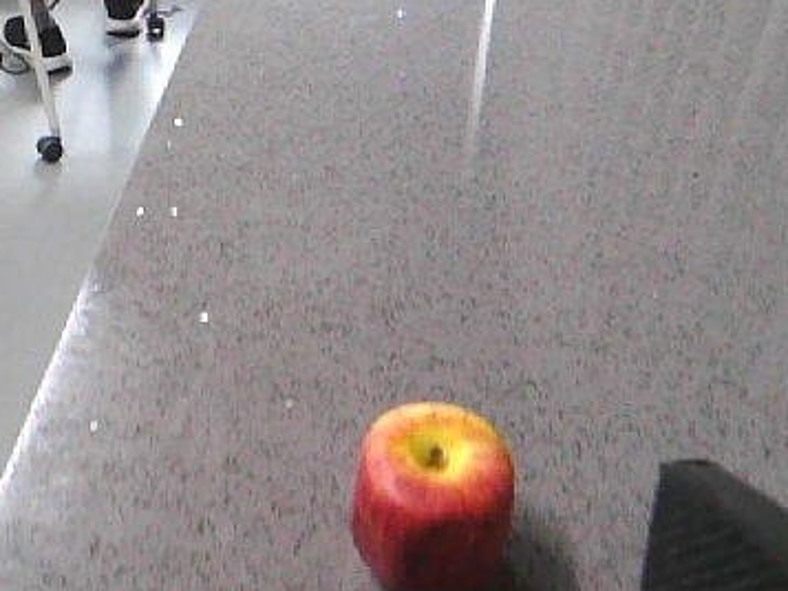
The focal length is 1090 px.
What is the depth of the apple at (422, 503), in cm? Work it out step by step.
Actual span ≈ 6.3 cm
Endpoints: (352, 503), (513, 503)
Span in the image = 513 - 352 = 161 px
Depth = focal length × actual span / span in the image = 1090 × 6.3 / 161 = 42.7 cm
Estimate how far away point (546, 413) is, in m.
0.55
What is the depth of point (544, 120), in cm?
80.2
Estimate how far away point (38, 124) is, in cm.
258.3
